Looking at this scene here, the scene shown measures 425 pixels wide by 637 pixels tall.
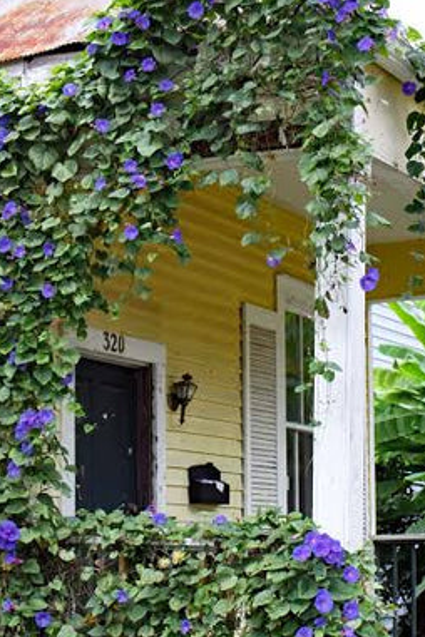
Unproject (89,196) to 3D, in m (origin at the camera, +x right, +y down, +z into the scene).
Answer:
(-0.59, -0.59, 6.91)

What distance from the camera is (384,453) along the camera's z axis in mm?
12581

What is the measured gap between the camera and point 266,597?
6.24 meters

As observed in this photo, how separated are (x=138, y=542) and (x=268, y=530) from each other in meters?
0.69

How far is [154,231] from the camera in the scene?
683 cm

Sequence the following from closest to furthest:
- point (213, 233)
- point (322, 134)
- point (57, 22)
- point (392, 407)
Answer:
point (322, 134), point (57, 22), point (213, 233), point (392, 407)

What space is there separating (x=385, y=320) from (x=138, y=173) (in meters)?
10.8

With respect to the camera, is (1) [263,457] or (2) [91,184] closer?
(2) [91,184]

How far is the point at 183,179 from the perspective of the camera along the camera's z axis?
6.80 m

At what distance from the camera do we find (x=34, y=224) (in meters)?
7.10

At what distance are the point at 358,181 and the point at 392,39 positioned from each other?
2.43 ft

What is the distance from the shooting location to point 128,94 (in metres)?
6.83

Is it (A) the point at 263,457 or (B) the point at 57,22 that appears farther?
(A) the point at 263,457

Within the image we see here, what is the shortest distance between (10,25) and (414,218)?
269 cm

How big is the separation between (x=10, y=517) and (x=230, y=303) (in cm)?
320

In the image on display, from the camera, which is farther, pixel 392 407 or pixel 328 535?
pixel 392 407

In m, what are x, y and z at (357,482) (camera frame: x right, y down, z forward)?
(0.66, 0.75, 6.50)

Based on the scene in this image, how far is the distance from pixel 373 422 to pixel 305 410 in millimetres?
1104

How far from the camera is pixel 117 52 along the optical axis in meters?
6.87

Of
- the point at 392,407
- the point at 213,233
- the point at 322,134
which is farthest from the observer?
the point at 392,407

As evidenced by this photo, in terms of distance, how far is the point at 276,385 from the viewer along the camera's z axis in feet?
33.6

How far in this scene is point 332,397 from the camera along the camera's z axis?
655 centimetres

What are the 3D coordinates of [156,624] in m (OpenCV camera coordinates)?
(-0.26, 1.44, 6.65)
